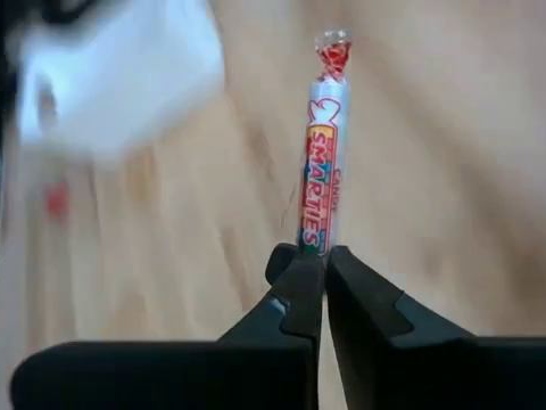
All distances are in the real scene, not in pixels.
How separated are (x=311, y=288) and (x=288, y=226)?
18.1 centimetres

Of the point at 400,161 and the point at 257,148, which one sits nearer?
the point at 400,161

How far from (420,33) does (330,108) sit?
19.3 cm

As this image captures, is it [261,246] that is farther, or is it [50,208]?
[50,208]

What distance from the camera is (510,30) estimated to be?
0.212m

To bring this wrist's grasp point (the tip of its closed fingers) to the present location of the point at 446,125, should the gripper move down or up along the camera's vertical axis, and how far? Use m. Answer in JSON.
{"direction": "up", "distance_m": 0.066}

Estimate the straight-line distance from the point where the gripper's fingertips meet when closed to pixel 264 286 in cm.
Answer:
15.2

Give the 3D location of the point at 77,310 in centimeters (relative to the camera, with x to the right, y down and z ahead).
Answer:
(-18.3, 9.9, 35.9)

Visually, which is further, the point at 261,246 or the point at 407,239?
the point at 261,246

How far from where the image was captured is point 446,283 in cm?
19.3

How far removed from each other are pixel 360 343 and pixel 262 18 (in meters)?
0.334

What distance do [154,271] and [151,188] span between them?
0.265ft

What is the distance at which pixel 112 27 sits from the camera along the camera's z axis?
406mm

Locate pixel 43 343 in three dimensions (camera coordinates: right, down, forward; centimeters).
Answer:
(-22.2, 13.5, 37.1)

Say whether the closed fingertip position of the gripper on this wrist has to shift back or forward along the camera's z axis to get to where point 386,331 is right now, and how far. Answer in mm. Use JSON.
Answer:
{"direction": "back", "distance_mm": 48}

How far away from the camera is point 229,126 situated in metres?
0.321

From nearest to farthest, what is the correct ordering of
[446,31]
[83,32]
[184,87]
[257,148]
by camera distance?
[446,31] → [257,148] → [184,87] → [83,32]

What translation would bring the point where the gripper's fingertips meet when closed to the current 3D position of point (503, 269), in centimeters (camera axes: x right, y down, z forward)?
(9.9, 1.5, 7.1)

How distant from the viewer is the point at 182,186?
1.083 ft

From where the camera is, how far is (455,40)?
0.230 metres

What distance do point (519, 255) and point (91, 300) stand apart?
1.131 feet

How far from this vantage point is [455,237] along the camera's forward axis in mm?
197

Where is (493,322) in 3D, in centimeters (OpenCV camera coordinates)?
(10.9, 5.8, 17.6)

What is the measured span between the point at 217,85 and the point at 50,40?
0.207m

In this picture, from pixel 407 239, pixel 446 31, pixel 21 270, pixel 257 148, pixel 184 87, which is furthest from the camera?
pixel 21 270

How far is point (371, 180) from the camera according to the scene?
0.234 meters

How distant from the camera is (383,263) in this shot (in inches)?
8.43
